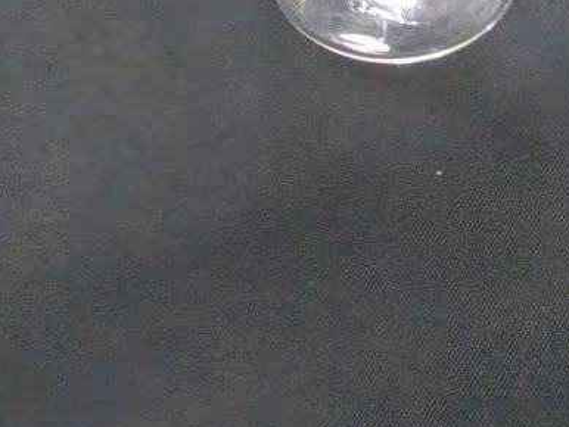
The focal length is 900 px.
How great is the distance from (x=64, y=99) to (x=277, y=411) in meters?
0.093

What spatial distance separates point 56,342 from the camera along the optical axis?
20.0 centimetres

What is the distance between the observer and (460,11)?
209 millimetres

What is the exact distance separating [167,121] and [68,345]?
0.188 ft

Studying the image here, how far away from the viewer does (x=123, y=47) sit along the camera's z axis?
0.751 ft

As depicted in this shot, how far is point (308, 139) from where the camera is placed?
214 mm

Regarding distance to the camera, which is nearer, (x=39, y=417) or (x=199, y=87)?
(x=39, y=417)

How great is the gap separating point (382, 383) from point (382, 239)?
0.033 meters

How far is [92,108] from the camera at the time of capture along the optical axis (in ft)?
0.731

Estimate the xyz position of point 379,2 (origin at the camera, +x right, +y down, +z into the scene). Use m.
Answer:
(0.022, -0.048, 0.203)

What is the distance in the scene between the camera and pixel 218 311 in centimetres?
19.9

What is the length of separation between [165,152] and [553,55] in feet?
0.320

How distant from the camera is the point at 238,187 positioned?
0.692ft

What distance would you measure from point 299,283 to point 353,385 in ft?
0.084

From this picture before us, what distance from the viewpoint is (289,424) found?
0.188 m

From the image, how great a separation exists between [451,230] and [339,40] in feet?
0.179

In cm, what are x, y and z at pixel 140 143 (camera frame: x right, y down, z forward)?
(-3.4, -1.7, 21.8)

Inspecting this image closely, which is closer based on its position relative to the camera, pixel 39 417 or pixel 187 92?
pixel 39 417

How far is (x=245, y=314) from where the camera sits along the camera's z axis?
198mm

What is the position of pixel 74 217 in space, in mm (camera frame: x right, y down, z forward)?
(-48, 1, 211)
